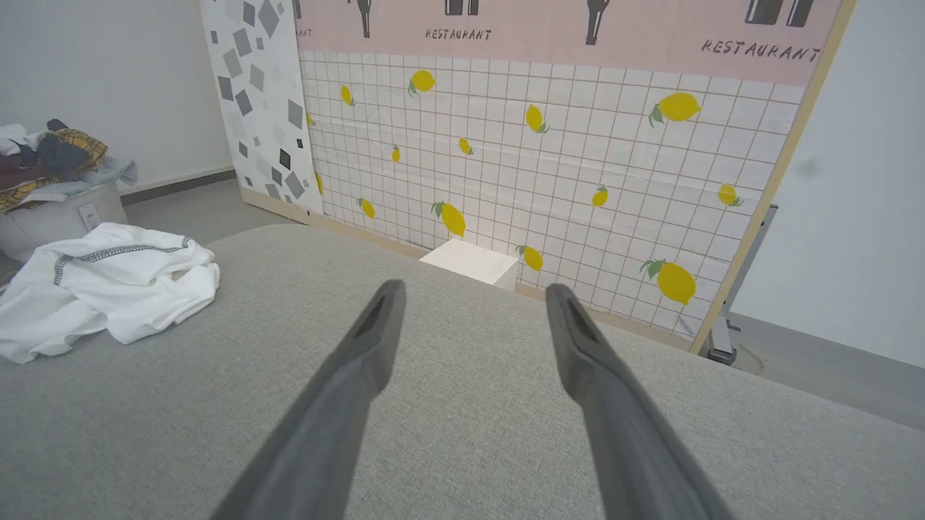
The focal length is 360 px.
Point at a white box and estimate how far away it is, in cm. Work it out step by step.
Position in the image: (460, 257)
Edge pixels: (435, 248), (516, 275)
Size in the image = sqrt((516 - 435)^2 + (275 - 248)^2) = 85 px
True size: about 24.4 cm
Distance from the camera = focal length * true size / size in the image = 360 * 24.4 / 85 = 103.3 cm
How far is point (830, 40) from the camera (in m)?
0.528
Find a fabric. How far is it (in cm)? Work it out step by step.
Position in the image: (69, 136)
Edge pixels: (73, 129), (96, 167)
Size in the image = sqrt((96 - 73)^2 + (167 - 129)^2) = 44 px
True size: about 13.5 cm
Distance from the camera = focal length * true size / size in the image = 360 * 13.5 / 44 = 110.5 cm
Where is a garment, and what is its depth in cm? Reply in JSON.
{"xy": [123, 280], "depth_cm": 34.9}
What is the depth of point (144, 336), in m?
0.334
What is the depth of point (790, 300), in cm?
84.7
